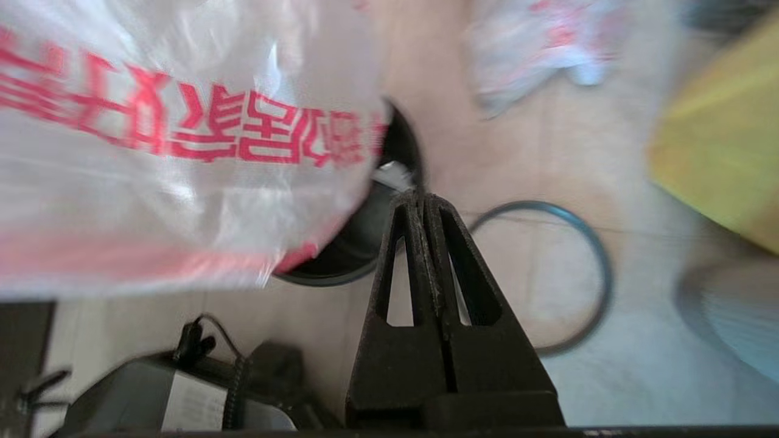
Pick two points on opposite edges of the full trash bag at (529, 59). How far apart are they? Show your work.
Real span ≈ 22.6 cm
Edge pixels: (470, 59), (614, 59)
Apparent span = 614 - 470 = 144 px
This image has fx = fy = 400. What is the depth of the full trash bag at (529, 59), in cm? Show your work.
Depth = focal length · real span / apparent span = 400 · 22.6 / 144 = 62.8 cm
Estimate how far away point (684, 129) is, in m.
0.548
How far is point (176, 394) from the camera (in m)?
0.488
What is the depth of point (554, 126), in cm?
66.5
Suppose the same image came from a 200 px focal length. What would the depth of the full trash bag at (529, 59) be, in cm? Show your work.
Depth = focal length · real span / apparent span = 200 · 22.6 / 144 = 31.4 cm
